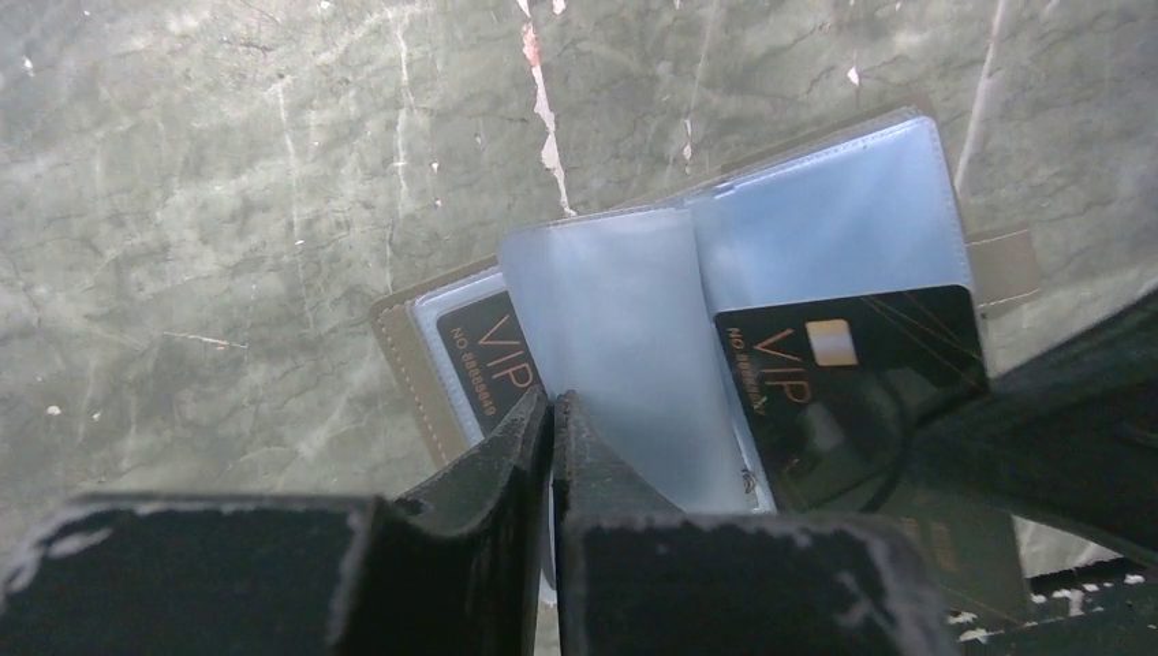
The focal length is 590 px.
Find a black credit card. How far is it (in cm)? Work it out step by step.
Location: (854, 365)
Endpoints: (746, 413), (985, 372)
Apparent span = √((985 - 746)² + (413 - 372)²) = 242 px
Physical span ≈ 5.3 cm
Distance from the camera = focal length × physical span / apparent span = 590 × 5.3 / 242 = 12.9 cm
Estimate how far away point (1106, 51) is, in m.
0.162
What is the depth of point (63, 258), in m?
0.154
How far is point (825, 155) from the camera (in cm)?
15.3
